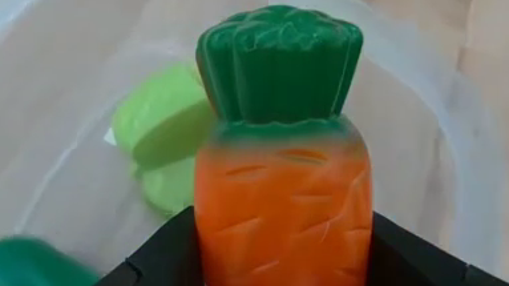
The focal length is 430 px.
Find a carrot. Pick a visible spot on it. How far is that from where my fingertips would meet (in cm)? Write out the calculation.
Where the fingertips would meet: at (290, 233), depth ≈ 11.0 cm
Carrot: at (283, 168), depth ≈ 7.9 cm
Forward = object depth − fingertip depth = 7.9 − 11.0 = -3.1 cm
Right of the fingertips ≈ -0.4 cm
Down from the fingertips ≈ -1.7 cm
Total distance = √(forward² + right² + down²) = √((-3.1)² + (-0.4)² + (-1.7)²) = 3.6 cm
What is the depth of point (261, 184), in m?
0.08
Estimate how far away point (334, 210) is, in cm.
7.9
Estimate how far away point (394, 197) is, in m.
0.17
